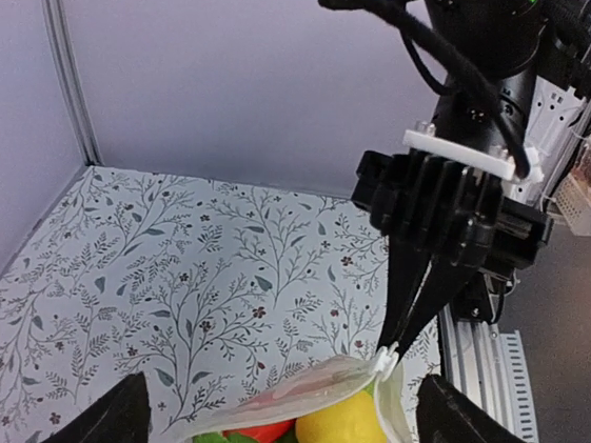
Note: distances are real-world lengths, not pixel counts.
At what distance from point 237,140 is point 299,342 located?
40.4 centimetres

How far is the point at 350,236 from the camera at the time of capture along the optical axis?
596 millimetres

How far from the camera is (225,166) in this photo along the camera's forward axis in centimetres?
72.0

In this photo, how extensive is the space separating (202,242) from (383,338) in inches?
17.33

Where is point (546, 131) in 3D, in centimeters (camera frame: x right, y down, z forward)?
(31.9, -11.3, 37.0)

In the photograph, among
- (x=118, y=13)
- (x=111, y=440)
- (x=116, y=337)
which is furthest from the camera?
(x=118, y=13)

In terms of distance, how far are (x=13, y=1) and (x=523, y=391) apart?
1009 millimetres

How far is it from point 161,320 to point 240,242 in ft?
0.59

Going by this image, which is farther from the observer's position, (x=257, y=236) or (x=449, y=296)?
(x=257, y=236)

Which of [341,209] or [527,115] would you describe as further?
[341,209]

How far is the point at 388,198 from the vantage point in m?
0.09

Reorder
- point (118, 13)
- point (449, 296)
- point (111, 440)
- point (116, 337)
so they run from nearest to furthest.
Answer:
point (111, 440) → point (449, 296) → point (116, 337) → point (118, 13)

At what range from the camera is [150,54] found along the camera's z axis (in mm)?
569

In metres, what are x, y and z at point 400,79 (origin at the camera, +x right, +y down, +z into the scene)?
(0.178, -0.237, 0.554)

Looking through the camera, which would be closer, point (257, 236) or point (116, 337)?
point (116, 337)

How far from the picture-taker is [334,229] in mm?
604

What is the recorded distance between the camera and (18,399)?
337mm

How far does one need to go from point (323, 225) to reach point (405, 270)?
0.45 metres

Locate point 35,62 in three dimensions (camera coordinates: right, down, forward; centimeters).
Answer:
(-48.0, -29.5, 49.8)

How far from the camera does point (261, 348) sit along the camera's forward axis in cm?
44.2

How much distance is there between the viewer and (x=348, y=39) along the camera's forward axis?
0.52 m

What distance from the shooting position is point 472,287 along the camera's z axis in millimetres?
502

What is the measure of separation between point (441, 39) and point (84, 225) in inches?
25.28
